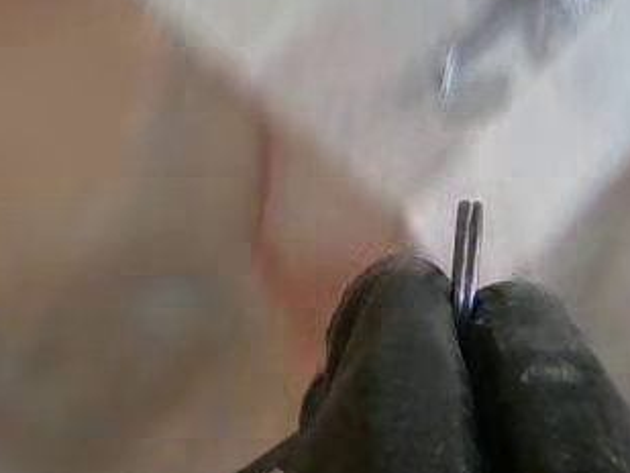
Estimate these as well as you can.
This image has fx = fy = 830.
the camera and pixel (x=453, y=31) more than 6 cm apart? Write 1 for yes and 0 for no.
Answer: 1
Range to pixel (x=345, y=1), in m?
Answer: 0.120 m
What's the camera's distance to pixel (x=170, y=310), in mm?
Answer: 138 mm
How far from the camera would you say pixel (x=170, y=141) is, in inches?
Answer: 4.8 in
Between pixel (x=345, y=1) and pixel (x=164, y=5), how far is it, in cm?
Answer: 2.6 cm
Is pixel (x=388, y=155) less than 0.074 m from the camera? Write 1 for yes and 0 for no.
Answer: 0
